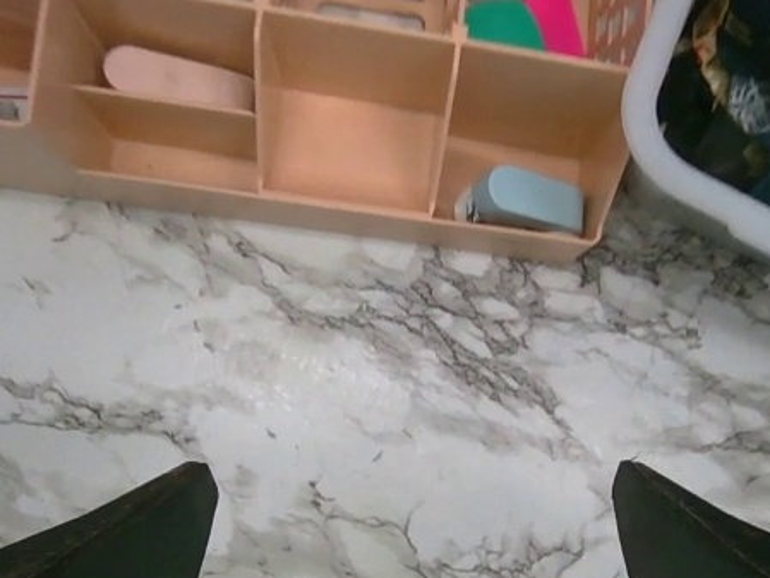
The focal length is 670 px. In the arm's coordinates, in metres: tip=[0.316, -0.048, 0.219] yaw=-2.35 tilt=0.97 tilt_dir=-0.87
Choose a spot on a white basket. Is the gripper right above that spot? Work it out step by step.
White basket: at (662, 179)
Going straight down, the gripper lands at: (378, 465)
Offset right in the picture ≈ 0.107 m
Offset up in the picture ≈ 0.113 m
Picture right, in the arm's axes = (cos(yaw), sin(yaw)) = (cos(-2.35), sin(-2.35)) = (-0.703, -0.711)
Picture up, in the arm's axes = (-sin(yaw), cos(yaw)) = (0.711, -0.703)
Move = offset right × picture right + offset up × picture up = 0.107 × (-0.703, -0.711) + 0.113 × (0.711, -0.703) = (0.005, -0.156) m
New position = tip + move = (0.316, -0.048) + (0.005, -0.156) = (0.321, -0.204) m
Length of the move = √(0.005² + (-0.156)²) = 0.156 m
Lined up (within 0.02 m)? 0.156 ≥ 0.02, so no
